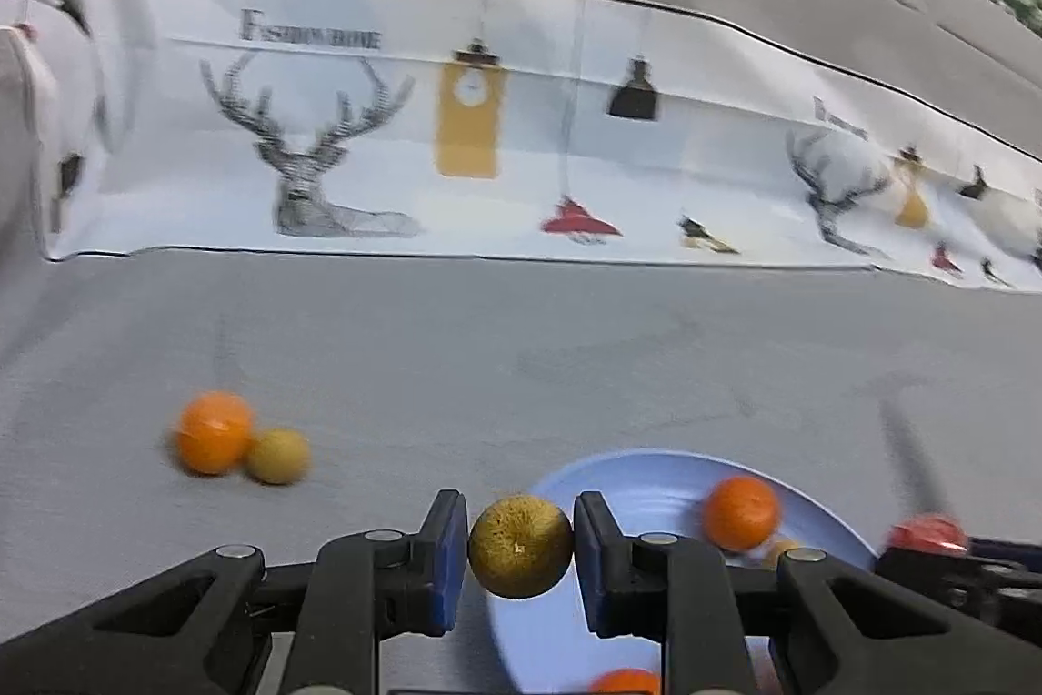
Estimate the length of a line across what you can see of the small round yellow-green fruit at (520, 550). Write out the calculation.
Real span ~ 2.2 cm
Endpoints: (520, 495), (520, 599)
Span in the image = 599 - 495 = 104 px
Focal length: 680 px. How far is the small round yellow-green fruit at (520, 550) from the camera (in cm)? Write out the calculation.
Depth = focal length * real span / span in the image = 680 * 2.2 / 104 = 14.4 cm
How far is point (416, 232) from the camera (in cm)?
56.0
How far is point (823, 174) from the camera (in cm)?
75.7
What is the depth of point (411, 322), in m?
0.442
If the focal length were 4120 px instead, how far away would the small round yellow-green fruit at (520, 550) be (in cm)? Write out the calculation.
Depth = focal length * real span / span in the image = 4120 * 2.2 / 104 = 87.2 cm
